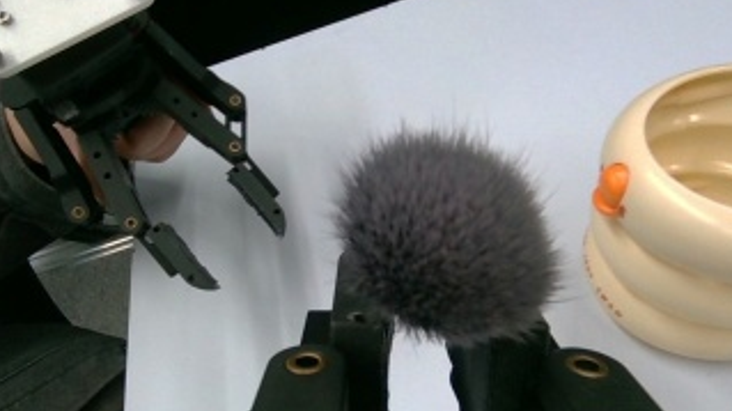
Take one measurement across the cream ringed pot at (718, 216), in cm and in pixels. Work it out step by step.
Physical span ~ 12.6 cm
Endpoints: (718, 67), (718, 359)
Span in the image = 359 - 67 = 292 px
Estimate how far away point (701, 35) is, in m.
0.36
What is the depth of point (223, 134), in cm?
23.7
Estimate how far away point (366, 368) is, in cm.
7.9
